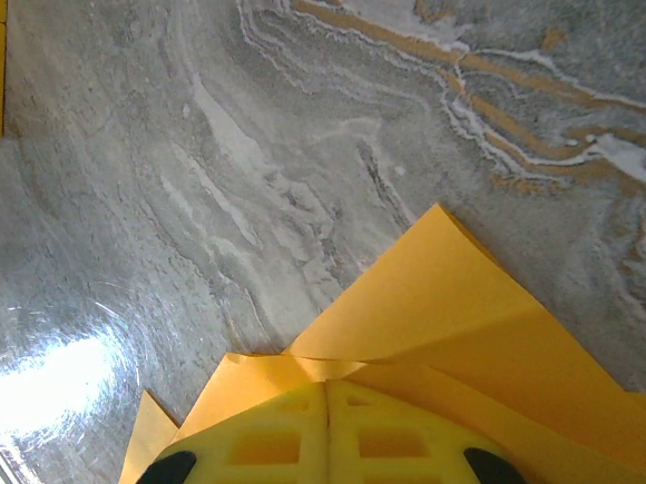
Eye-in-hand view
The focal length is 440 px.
From the camera's viewpoint, the farther of the spot at <410, 404> and the spot at <147, 61> is the spot at <147, 61>.
The spot at <88, 293> lies at roughly 141 mm from the camera.
In camera coordinates, the spot at <129, 235> has a depth of 121 mm.
The Euclidean distance from the spot at <96, 256> to the spot at <88, 293> measures 16 mm.
Comparing the spot at <266, 266> with the spot at <96, 256>, the nearer to the camera is the spot at <266, 266>.
The spot at <266, 266> and the spot at <147, 61> are 56 mm apart.
